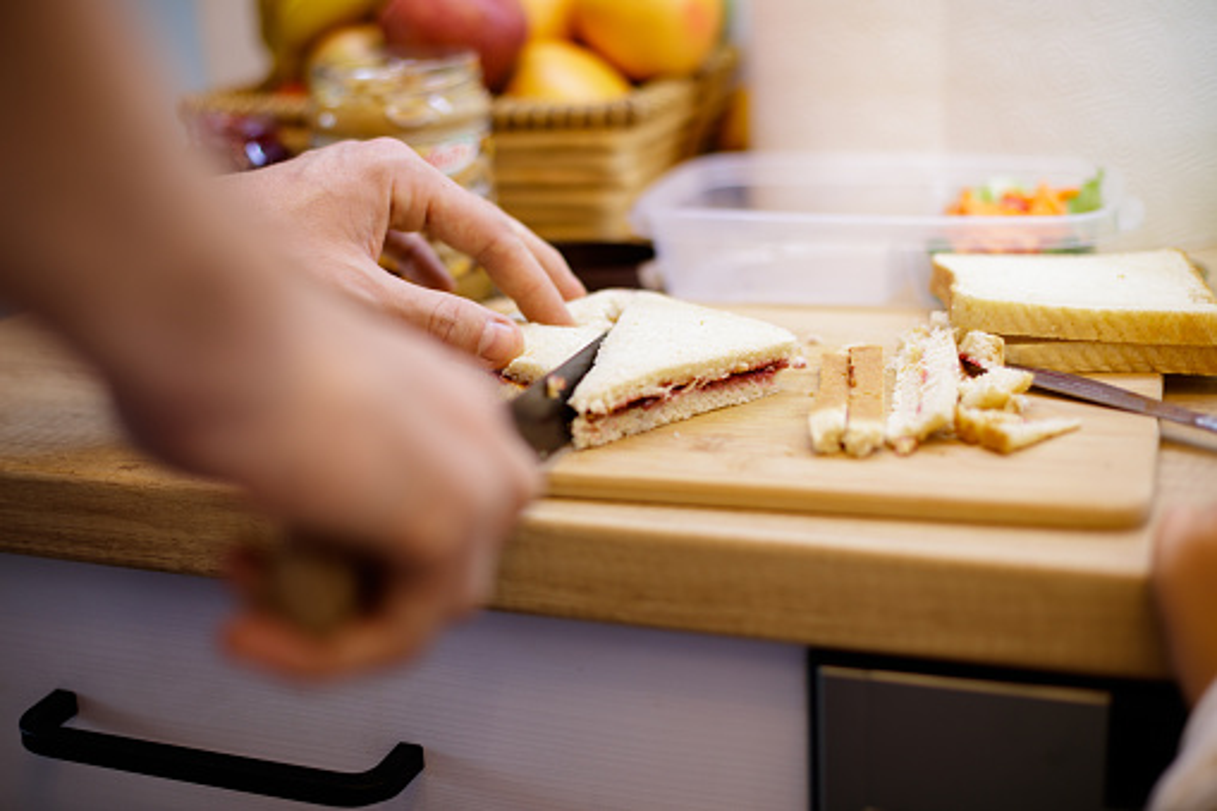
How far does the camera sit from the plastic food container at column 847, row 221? Around 76.3 cm.
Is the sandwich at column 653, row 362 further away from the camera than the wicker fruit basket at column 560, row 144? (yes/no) No.
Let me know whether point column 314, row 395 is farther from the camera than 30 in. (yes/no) No.
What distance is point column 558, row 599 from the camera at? Around 55.1 cm.
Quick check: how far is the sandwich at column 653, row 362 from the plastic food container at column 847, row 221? Around 19.8 cm.
